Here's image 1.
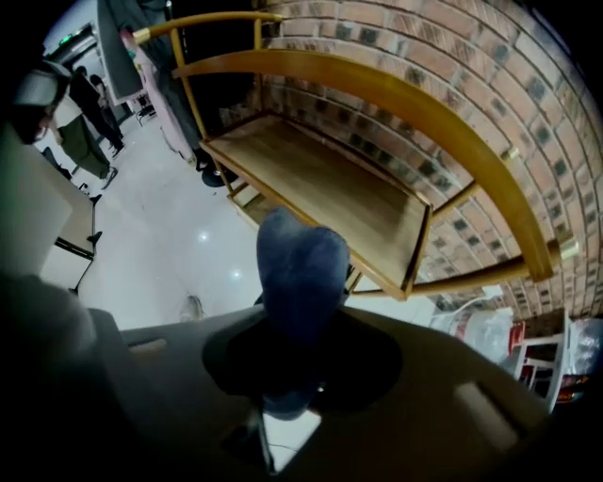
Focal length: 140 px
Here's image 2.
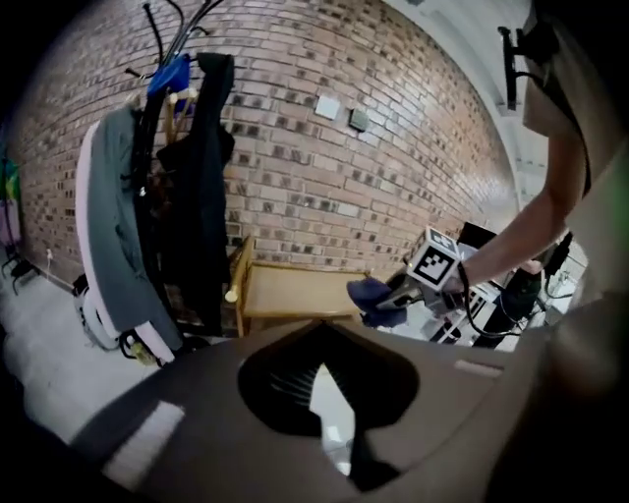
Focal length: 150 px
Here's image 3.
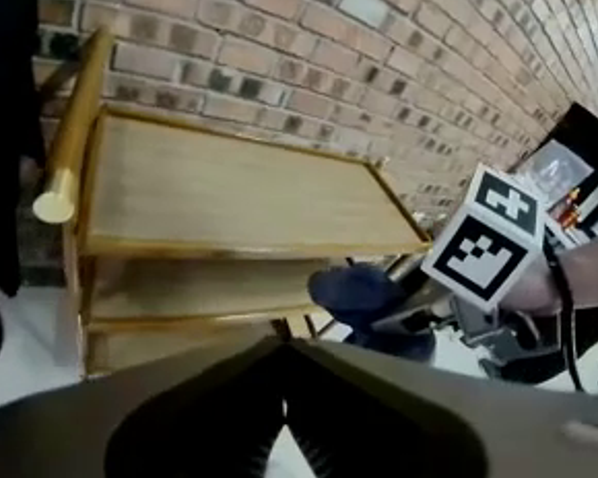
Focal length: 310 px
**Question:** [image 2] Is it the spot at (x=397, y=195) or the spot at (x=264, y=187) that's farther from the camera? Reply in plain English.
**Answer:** Out of the spot at (x=397, y=195) and the spot at (x=264, y=187), the one further from the camera is the spot at (x=397, y=195).

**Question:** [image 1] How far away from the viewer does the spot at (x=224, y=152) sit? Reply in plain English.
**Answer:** The camera is separated from the spot at (x=224, y=152) by 32 centimetres.

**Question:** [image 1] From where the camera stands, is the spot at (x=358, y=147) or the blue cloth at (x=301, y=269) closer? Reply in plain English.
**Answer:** In the comparison between the spot at (x=358, y=147) and the blue cloth at (x=301, y=269), the closer to the camera is the blue cloth at (x=301, y=269).

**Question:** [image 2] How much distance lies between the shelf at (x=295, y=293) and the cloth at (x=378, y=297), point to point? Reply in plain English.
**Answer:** A straight line from the shelf at (x=295, y=293) to the cloth at (x=378, y=297) would be 37 centimetres long.

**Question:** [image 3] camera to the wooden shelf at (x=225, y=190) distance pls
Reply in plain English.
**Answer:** The wooden shelf at (x=225, y=190) is at a depth of 48 centimetres.

